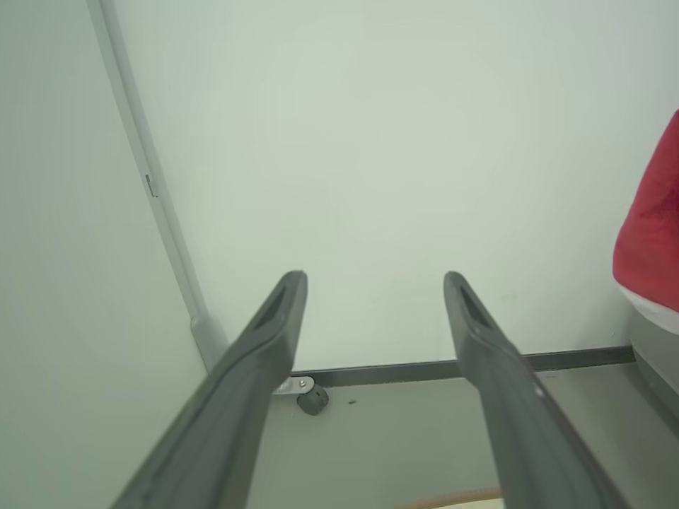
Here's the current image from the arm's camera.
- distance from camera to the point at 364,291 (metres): 0.696
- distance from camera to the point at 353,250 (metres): 0.662
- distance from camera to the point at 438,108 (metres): 0.547
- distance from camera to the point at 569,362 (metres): 0.718
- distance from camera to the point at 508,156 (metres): 0.564
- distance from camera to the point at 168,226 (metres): 0.656
